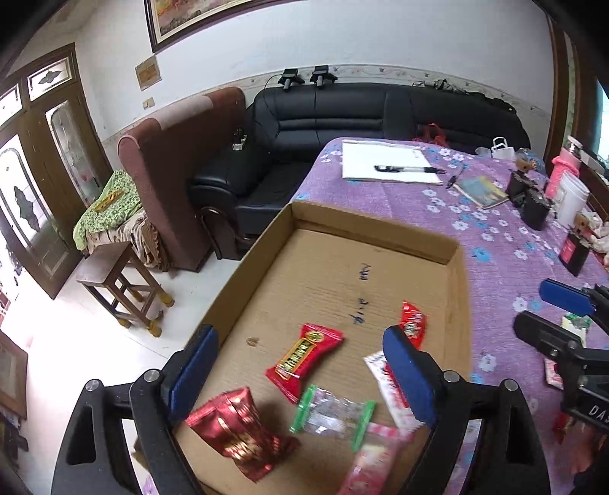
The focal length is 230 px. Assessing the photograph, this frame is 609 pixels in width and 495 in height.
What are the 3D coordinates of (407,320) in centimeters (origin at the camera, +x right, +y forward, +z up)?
(9.1, 18.3, -5.0)

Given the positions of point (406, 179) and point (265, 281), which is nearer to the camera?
point (265, 281)

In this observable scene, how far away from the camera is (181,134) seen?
3.055 feet

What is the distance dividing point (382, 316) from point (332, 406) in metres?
0.096

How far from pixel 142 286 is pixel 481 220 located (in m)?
1.496

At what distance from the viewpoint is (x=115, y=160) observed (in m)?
1.997

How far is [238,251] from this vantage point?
1.342 m

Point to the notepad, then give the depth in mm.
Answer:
[368, 157], 432 mm

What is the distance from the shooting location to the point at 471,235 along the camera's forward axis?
0.264 m

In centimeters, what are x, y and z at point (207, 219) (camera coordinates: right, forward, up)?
(-52.1, 121.2, 24.2)

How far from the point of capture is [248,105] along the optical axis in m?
1.406

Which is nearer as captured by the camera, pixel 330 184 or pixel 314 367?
pixel 314 367

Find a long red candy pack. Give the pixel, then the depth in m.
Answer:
[305, 356], 0.165 m

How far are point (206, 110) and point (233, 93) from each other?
0.365 meters

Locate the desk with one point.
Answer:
(502,244)

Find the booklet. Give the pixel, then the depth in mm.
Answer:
(482,190), 329 mm

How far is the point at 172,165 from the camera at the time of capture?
3.089ft

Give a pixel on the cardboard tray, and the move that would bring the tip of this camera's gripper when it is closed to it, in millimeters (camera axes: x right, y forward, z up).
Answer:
[453, 248], offset (166, 85, 51)

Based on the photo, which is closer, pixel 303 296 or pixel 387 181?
pixel 303 296

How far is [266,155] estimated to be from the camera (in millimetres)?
1298

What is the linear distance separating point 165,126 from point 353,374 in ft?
3.888

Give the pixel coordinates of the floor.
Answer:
(76,343)

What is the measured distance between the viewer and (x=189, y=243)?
1.220 metres
